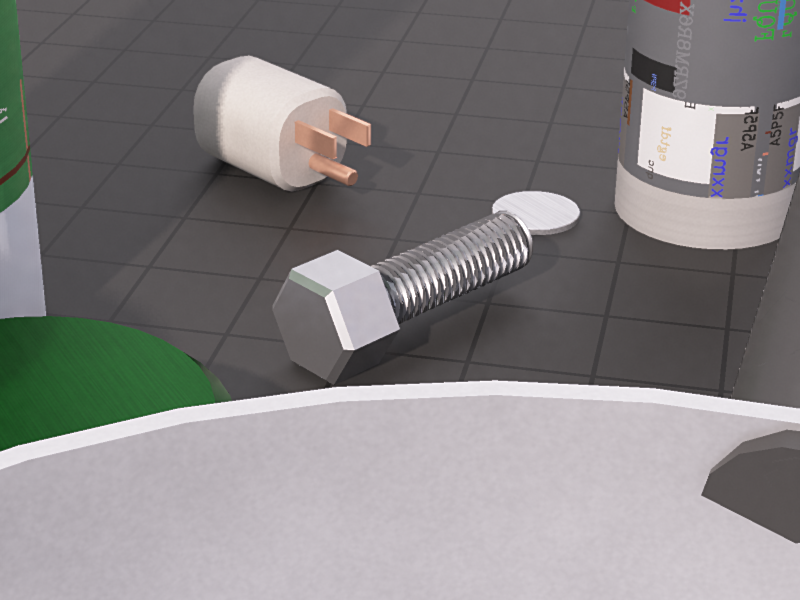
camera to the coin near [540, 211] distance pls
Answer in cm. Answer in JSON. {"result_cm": 49.5}
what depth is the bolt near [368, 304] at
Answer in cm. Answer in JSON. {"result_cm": 41.1}
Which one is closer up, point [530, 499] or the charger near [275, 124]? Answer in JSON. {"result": "point [530, 499]"}
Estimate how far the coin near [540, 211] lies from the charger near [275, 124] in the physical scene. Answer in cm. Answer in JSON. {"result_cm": 7.7}
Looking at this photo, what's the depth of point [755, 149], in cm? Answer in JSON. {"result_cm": 46.7}
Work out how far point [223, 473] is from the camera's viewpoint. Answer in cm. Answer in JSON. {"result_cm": 19.3}
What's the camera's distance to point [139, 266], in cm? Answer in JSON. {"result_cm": 46.9}
